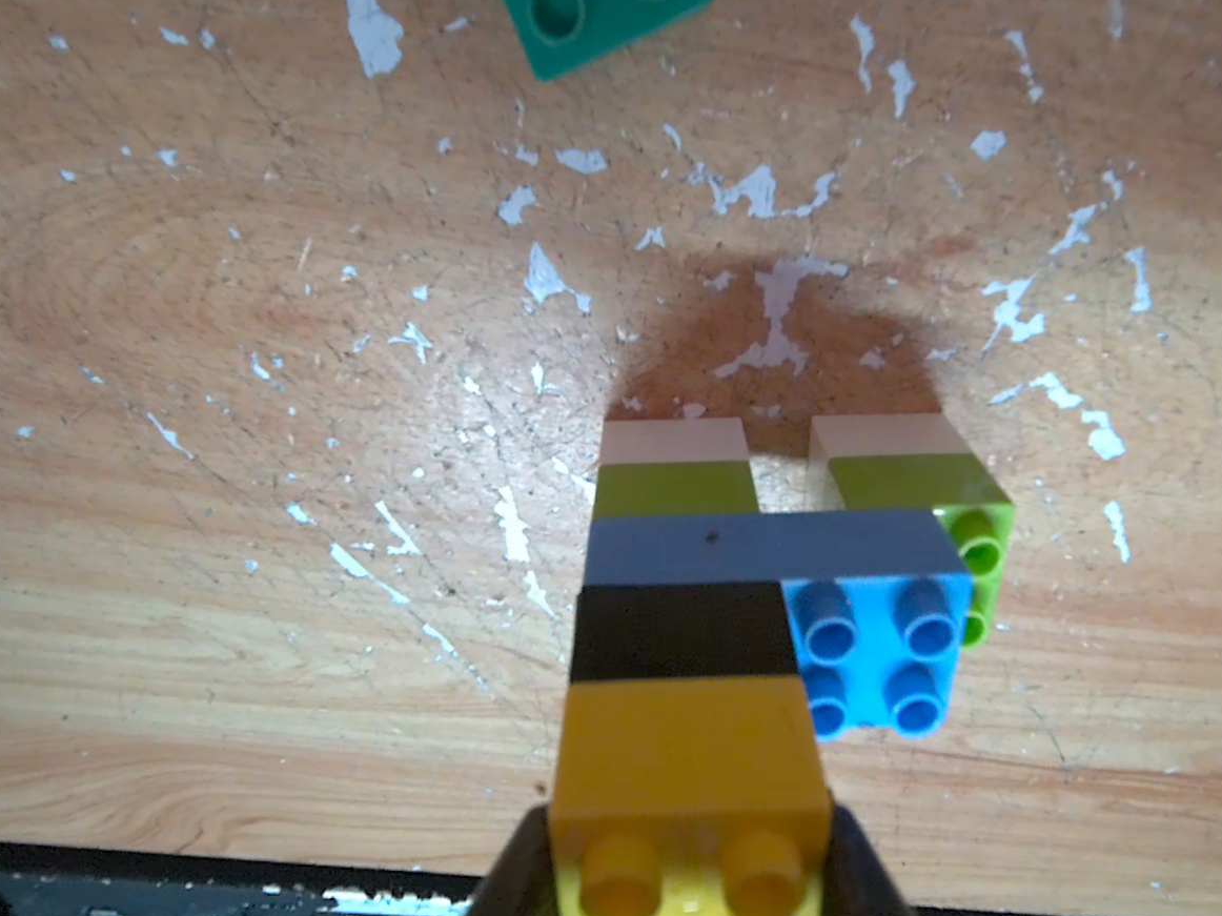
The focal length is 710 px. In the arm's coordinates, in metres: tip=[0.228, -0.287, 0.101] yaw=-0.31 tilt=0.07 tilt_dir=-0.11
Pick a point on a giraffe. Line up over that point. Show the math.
Giraffe: at (749, 593)
Where the gripper would land: (679, 840)
Gap right in the picture ≈ 0.012 m
Gap up in the picture ≈ 0.019 m
Picture right, in the arm's axes = (cos(yaw), sin(yaw)) = (cos(-0.31), sin(-0.31)) = (0.952, -0.305)
Picture up, in the arm's axes = (-sin(yaw), cos(yaw)) = (0.305, 0.952)
Move = gap right × picture right + gap up × picture up = 0.012 × (0.952, -0.305) + 0.019 × (0.305, 0.952) = (0.017, 0.014) m
Goal = tip + move = (0.228, -0.287) + (0.017, 0.014) = (0.245, -0.273) m
Distance to move = √(0.017² + 0.014²) = 0.022 m
Lined up already (within 0.02 m)? 0.022 ≥ 0.02, so no
